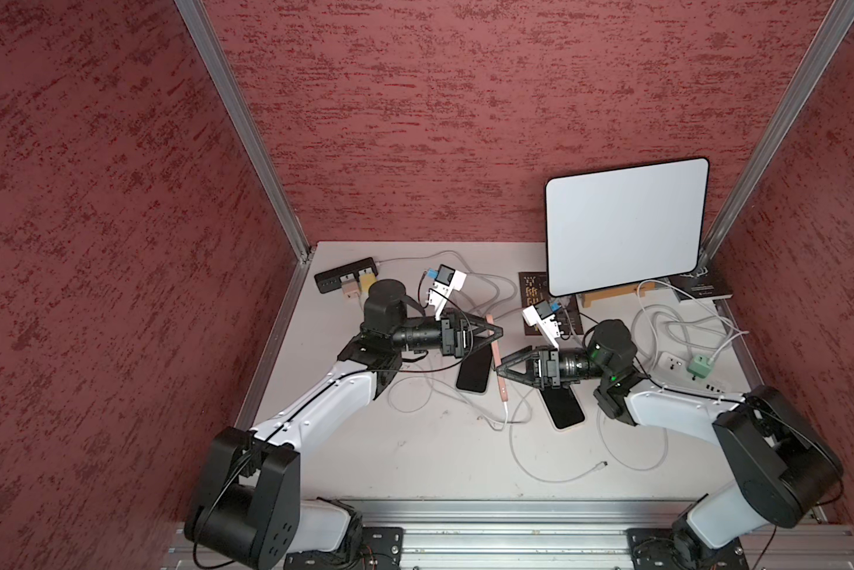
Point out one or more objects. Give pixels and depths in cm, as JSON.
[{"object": "white cables right side", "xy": [664, 309], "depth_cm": 111.2}, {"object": "white power strip", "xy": [667, 366], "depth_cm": 96.6}, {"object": "wooden tablet stand", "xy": [587, 299], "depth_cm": 107.4}, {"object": "black booklet right corner", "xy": [704, 284], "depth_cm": 114.2}, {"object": "black power strip", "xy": [329, 280], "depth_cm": 111.5}, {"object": "green plug adapter", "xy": [700, 366], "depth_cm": 92.2}]
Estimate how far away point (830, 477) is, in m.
0.46
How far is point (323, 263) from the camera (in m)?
1.20
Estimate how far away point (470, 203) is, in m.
1.15
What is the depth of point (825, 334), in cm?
84.3
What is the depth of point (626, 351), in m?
0.65
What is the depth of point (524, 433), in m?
0.90
